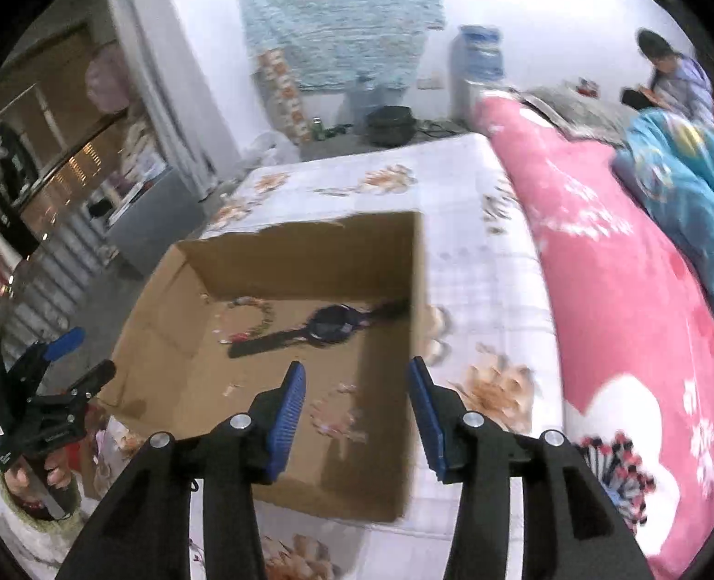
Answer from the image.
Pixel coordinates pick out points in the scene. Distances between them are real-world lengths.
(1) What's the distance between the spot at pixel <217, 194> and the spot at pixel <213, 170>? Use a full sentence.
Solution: The spot at pixel <213, 170> lies at a distance from the spot at pixel <217, 194> of about 0.21 m.
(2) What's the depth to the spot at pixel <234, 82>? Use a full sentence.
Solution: The spot at pixel <234, 82> is at a depth of 1.39 m.
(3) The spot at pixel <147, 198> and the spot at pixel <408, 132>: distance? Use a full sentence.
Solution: A string stretched from the spot at pixel <147, 198> to the spot at pixel <408, 132> would measure 1.58 m.
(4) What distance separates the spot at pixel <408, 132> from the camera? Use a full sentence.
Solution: The estimated depth of the spot at pixel <408, 132> from the camera is 1.55 m.
